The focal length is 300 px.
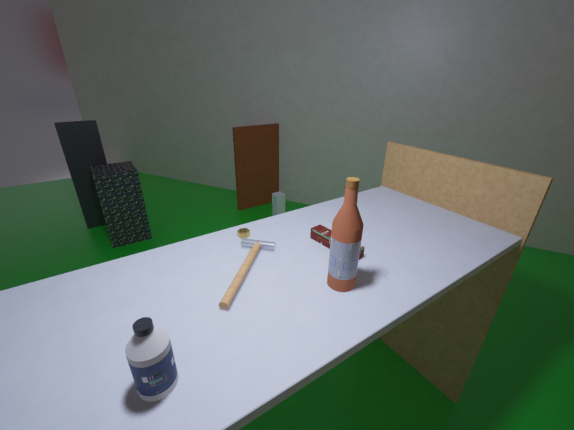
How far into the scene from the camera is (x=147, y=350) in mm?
476

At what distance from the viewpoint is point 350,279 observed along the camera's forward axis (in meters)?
0.764

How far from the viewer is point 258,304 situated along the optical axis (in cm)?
73.3

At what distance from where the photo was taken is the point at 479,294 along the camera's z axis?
1231 millimetres

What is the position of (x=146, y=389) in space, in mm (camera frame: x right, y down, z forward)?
(-239, 296, 501)

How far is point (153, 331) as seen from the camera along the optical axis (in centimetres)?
49.1

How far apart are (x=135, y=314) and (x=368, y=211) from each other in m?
0.914

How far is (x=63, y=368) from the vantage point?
1.874 feet

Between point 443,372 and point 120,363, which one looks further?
point 443,372

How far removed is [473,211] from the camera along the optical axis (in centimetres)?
117.4

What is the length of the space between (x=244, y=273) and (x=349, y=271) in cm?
28.3

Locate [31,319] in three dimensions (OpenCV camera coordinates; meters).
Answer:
(-0.586, 0.241, 0.679)

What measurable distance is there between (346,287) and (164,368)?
0.460 metres

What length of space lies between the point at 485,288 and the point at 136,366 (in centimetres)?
128.0

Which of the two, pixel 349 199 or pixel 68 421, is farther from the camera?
pixel 349 199

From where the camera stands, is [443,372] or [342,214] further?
[443,372]

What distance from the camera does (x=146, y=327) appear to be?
0.475 metres
